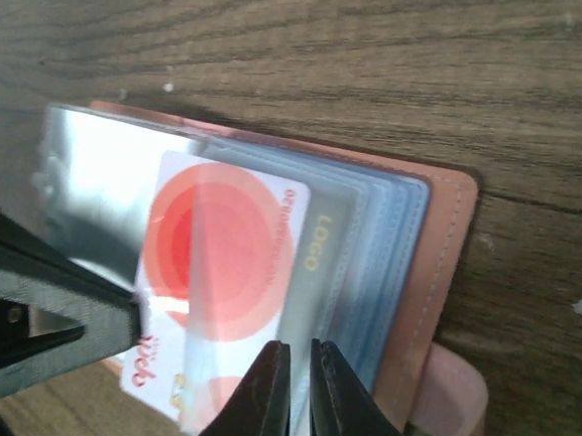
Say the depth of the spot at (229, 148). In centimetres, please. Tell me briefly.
Approximately 11.8 centimetres.

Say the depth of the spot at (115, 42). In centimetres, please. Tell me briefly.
Approximately 18.8 centimetres.

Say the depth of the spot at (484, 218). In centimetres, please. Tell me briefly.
Approximately 9.2 centimetres.

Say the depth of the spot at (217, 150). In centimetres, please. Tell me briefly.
Approximately 11.8 centimetres.

